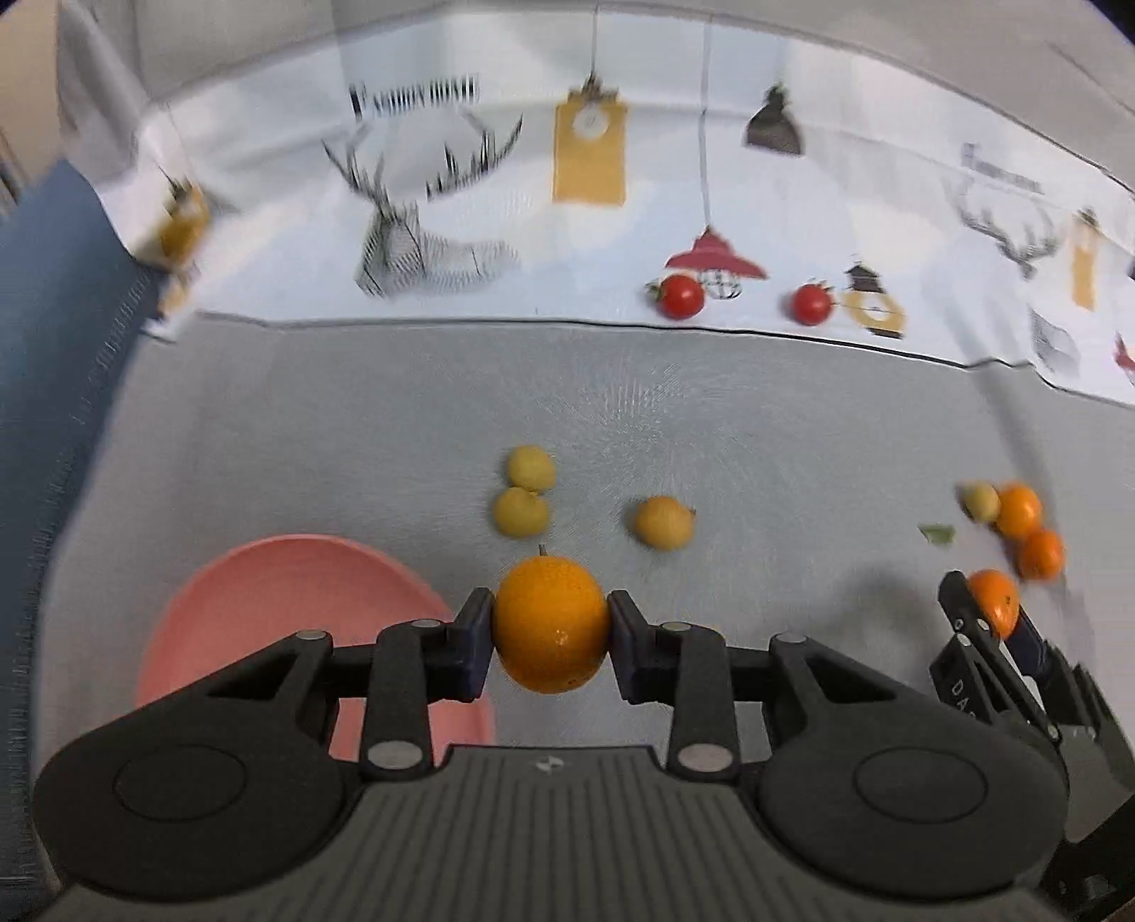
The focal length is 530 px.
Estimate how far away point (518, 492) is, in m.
0.278
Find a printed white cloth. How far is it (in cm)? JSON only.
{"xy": [589, 235], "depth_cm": 38.0}
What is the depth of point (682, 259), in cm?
37.3
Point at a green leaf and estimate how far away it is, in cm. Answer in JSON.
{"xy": [937, 534], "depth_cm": 27.7}
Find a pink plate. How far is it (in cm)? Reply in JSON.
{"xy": [284, 589], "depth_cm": 25.3}
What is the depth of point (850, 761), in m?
0.053
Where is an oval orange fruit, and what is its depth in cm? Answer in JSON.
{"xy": [552, 603], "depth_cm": 12.9}
